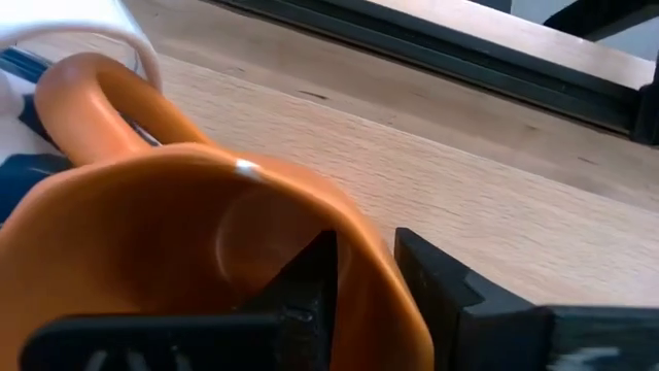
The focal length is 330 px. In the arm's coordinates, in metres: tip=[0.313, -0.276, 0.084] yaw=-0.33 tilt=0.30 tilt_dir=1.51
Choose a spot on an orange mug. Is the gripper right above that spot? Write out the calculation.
Orange mug: at (159, 231)
Going straight down, the gripper lands at: (366, 219)
Offset right in the picture: about -0.064 m
Offset up in the picture: about 0.005 m (as if seen from straight overhead; perspective puts the point's pixel below the landing spot)
Picture right, in the arm's axes = (cos(yaw), sin(yaw)) = (cos(-0.33), sin(-0.33)) = (0.946, -0.324)
Picture up, in the arm's axes = (-sin(yaw), cos(yaw)) = (0.324, 0.946)
Move = offset right * picture right + offset up * picture up = -0.064 * (0.946, -0.324) + 0.005 * (0.324, 0.946) = (-0.059, 0.025) m
Target = tip + move = (0.313, -0.276) + (-0.059, 0.025) = (0.254, -0.251) m
Distance to move = sqrt((-0.059)^2 + 0.025^2) = 0.064 m
Lined up (within 0.02 m)? 0.064 >= 0.02, so no
